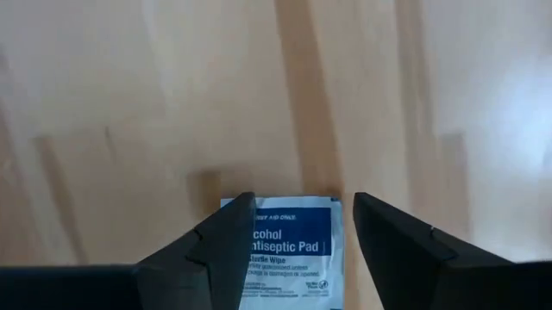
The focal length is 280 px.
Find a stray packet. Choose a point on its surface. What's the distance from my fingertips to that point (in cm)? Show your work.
Where the fingertips would meet: at (308, 203), depth: about 10.9 cm
Stray packet: at (294, 279), depth: about 9.4 cm
Ahead = object depth - fingertip depth = 9.4 - 10.9 = -1.5 cm
Right of the fingertips: about -0.6 cm
Down from the fingertips: about 2.3 cm
Straight-line distance = sqrt(ahead^2 + right^2 + down^2) = sqrt((-1.5)^2 + (-0.6)^2 + 2.3^2) = 2.8 cm
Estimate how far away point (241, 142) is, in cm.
9.5
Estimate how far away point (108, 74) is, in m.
0.084
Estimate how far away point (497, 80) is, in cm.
10.2
